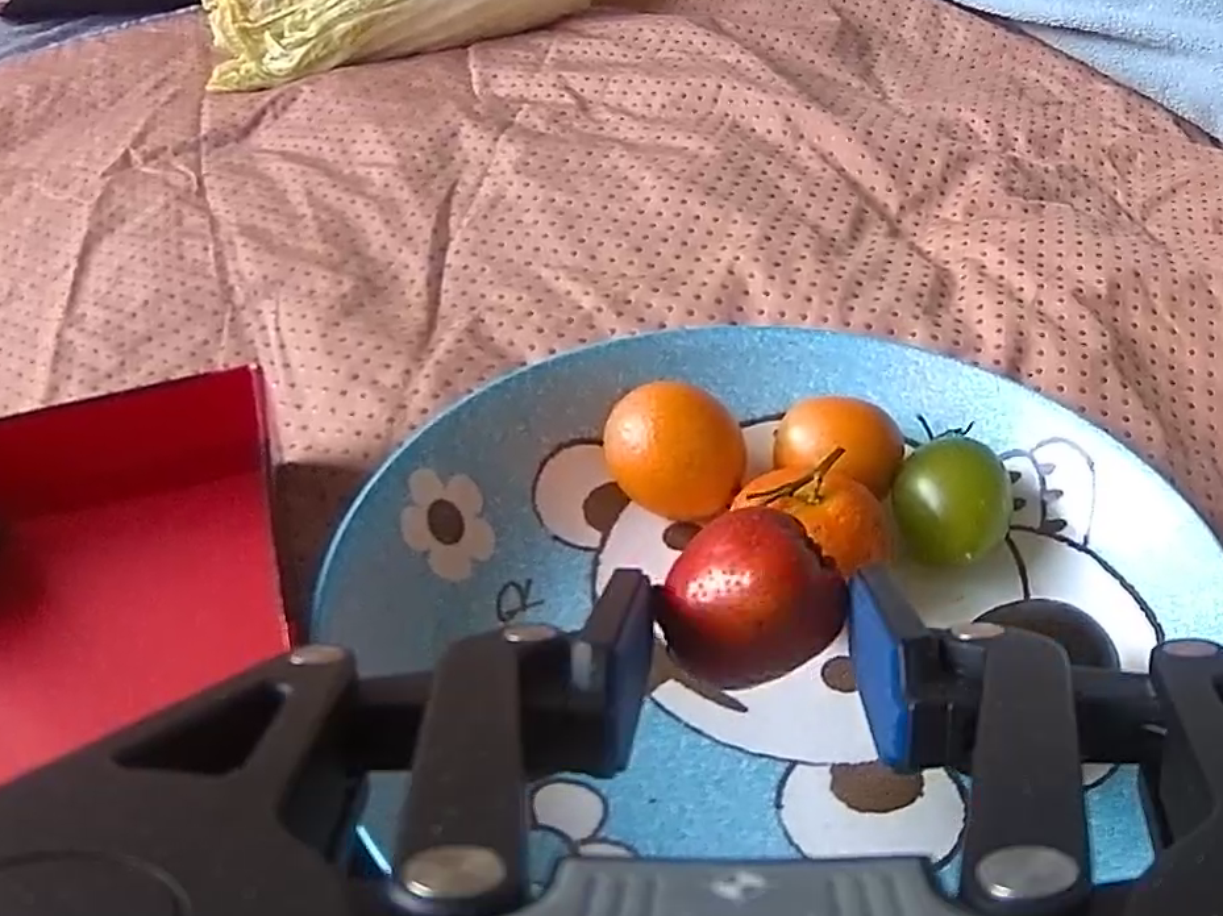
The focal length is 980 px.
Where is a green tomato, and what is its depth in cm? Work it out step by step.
Location: (948, 500)
Edge pixels: (932, 442), (972, 561)
Span in the image = sqrt((972 - 932)^2 + (561 - 442)^2) = 126 px
Real span ≈ 3.1 cm
Depth = focal length * real span / span in the image = 980 * 3.1 / 126 = 24.1 cm
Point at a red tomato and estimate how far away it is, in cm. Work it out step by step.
Location: (748, 596)
Edge pixels: (670, 650), (821, 551)
Span in the image = sqrt((821 - 670)^2 + (650 - 551)^2) = 181 px
Real span ≈ 2.8 cm
Depth = focal length * real span / span in the image = 980 * 2.8 / 181 = 15.2 cm
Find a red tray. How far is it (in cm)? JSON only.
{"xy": [4, 728], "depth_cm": 16.5}
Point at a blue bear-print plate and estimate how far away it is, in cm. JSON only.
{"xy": [412, 491], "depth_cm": 21.4}
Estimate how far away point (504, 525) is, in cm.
23.1
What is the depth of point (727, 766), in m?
0.187
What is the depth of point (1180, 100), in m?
0.423
